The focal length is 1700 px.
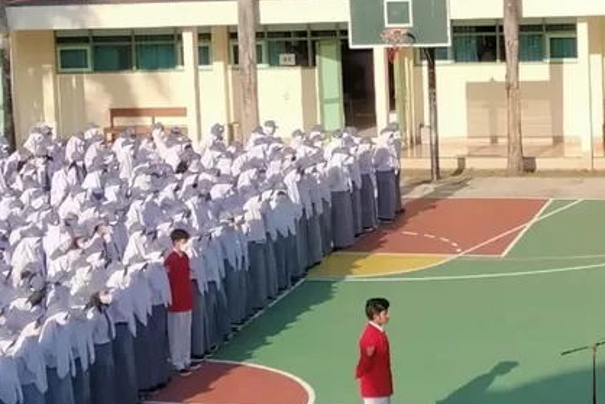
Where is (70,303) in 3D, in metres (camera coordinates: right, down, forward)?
(-2.20, 0.96, 15.99)

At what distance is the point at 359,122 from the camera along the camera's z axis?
1522 inches

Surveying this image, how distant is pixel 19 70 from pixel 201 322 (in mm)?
20275

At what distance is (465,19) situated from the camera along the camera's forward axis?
113ft

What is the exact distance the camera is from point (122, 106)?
3760 cm

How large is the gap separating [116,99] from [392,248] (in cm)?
1400

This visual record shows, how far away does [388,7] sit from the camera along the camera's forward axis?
31.1m

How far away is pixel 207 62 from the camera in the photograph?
123 feet

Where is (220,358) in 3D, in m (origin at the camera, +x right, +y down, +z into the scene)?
(-0.92, 1.76, 19.12)

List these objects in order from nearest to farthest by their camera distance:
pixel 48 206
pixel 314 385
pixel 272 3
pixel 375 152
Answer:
pixel 314 385, pixel 48 206, pixel 375 152, pixel 272 3

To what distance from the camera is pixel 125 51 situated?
37505mm

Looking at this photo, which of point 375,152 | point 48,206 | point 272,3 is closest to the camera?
point 48,206

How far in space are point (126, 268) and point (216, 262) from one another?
222 centimetres

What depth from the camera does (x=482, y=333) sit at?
1977 cm

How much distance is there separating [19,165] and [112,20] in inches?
366

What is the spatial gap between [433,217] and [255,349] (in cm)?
868

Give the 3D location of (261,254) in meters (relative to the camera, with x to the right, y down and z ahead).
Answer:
(-0.52, 0.65, 21.18)

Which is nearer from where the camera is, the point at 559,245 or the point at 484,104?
the point at 559,245

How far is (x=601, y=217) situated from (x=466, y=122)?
9.31 metres

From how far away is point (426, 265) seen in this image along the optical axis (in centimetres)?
2383

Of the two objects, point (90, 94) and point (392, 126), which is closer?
point (392, 126)

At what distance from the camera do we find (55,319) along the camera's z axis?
15382mm

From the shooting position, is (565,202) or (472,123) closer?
(565,202)
